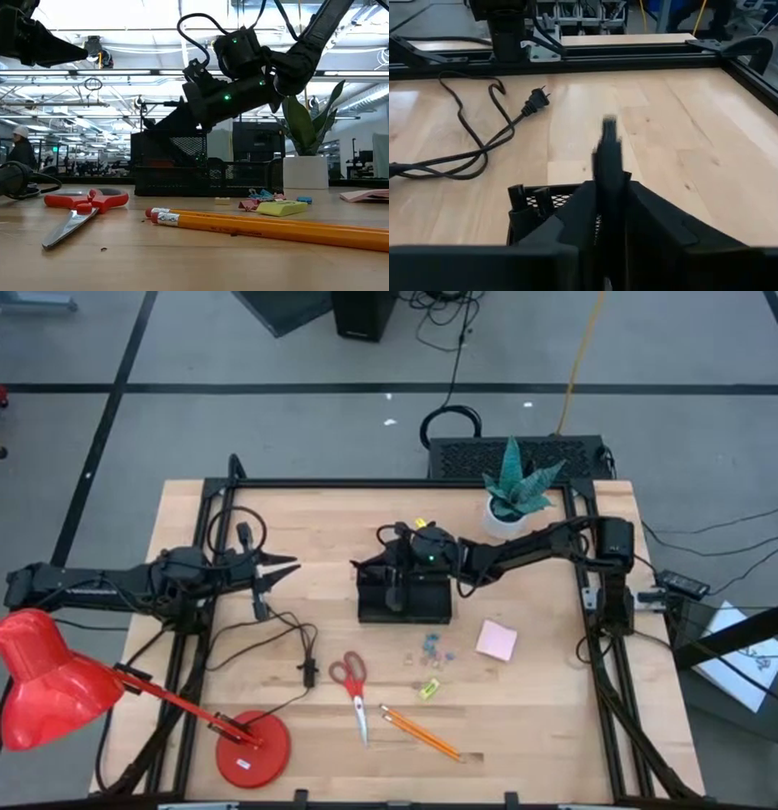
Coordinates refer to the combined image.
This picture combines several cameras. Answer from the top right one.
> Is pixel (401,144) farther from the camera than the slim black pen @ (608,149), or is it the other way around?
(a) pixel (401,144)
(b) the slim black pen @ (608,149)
a
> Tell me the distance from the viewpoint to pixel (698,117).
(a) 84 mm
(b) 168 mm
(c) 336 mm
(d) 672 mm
c
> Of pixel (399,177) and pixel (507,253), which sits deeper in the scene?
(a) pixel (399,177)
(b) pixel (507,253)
a
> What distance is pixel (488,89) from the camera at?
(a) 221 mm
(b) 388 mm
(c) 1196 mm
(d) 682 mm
b
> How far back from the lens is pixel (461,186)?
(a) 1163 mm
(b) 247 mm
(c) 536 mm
b
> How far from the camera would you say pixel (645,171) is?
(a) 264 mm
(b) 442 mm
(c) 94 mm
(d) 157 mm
a
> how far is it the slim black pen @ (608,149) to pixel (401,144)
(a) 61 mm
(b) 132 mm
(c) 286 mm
c
